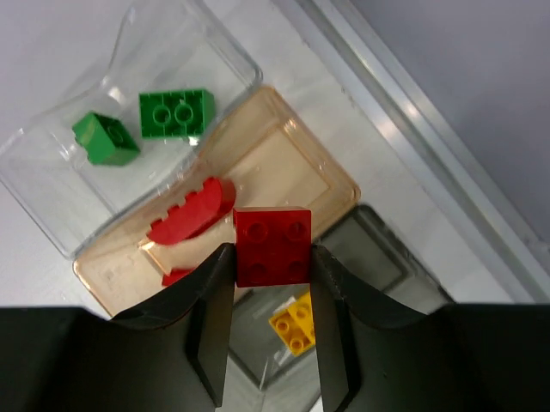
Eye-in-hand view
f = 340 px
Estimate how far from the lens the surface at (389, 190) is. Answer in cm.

~23.8 cm

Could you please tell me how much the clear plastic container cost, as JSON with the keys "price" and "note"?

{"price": null, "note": "The price can't be told from the photo."}

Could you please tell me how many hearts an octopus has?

An octopus has three hearts.

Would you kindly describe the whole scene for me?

A black gripper is holding a red toy brick above a few shallow containers on a pale surface. Green bricks sit in a clear container, red pieces lie in an orange-tinted one, and something yellow with studs is in a dark one. A metallic-looking strip runs diagonally across the upper right.

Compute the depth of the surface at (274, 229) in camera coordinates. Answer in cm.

~13.9 cm

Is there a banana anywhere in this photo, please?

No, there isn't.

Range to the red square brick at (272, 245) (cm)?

~14.0 cm

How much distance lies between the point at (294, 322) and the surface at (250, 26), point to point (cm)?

~21.0 cm

